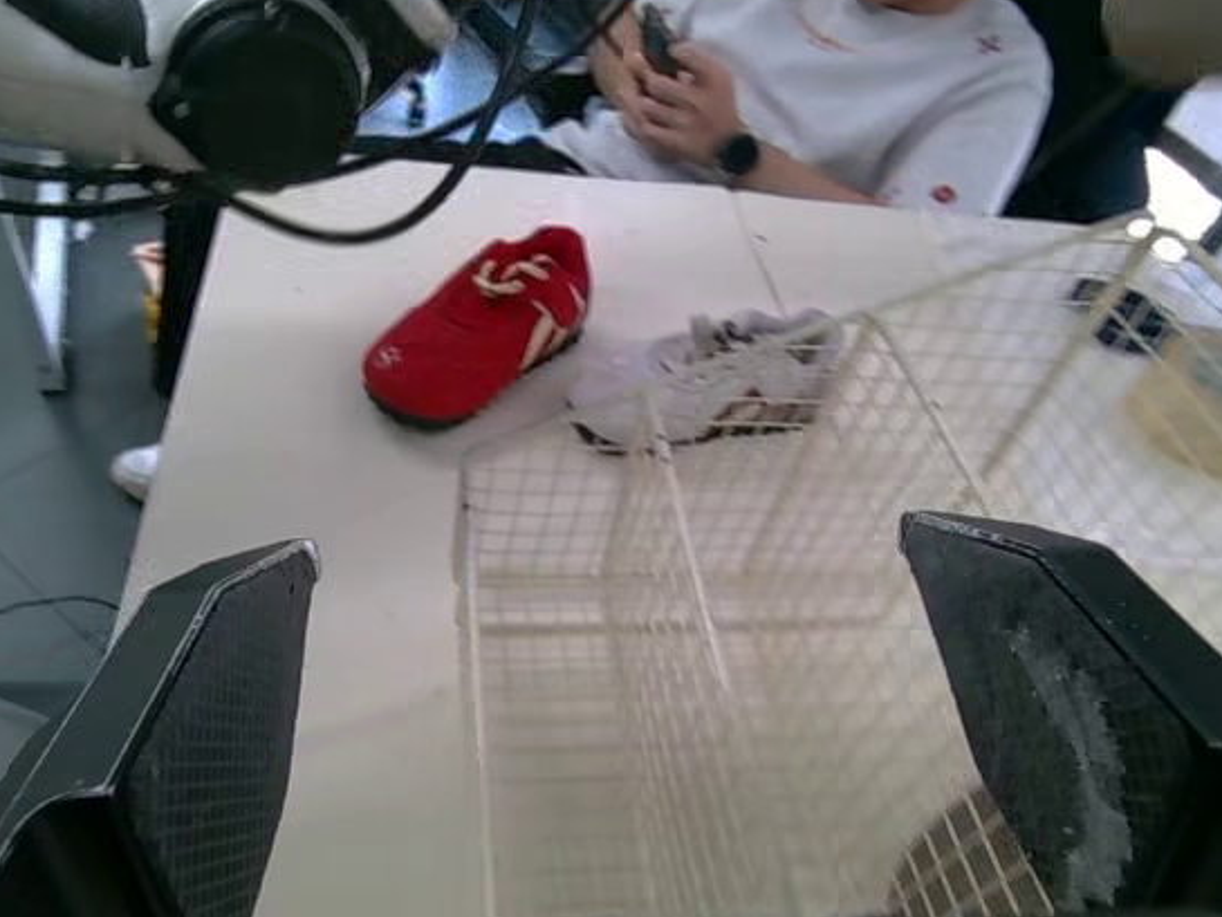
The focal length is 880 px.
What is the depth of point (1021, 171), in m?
0.965
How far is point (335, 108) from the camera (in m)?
0.281
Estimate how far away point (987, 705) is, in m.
0.085
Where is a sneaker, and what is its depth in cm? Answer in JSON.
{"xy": [131, 465], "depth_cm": 124.4}
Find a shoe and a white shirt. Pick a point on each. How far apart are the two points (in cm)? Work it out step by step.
Shoe: pixel (510, 310), depth ≈ 49.0 cm
White shirt: pixel (918, 108), depth ≈ 89.1 cm
Gap across the image ≈ 50.2 cm
Depth gap = 89.1 - 49.0 = 40.1 cm
Total distance = √(gap across the image² + depth gap²) = √(50.2² + 40.1²) = 64.2 cm
